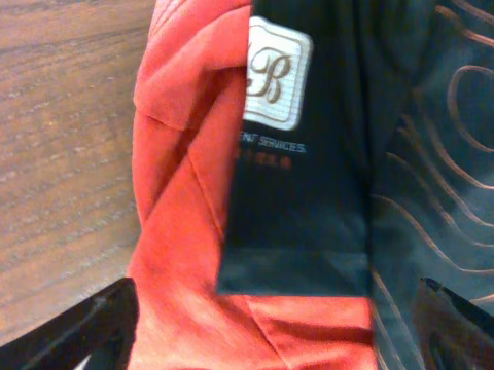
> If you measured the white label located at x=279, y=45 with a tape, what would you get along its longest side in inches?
1.5
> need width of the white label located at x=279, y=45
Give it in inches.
0.8
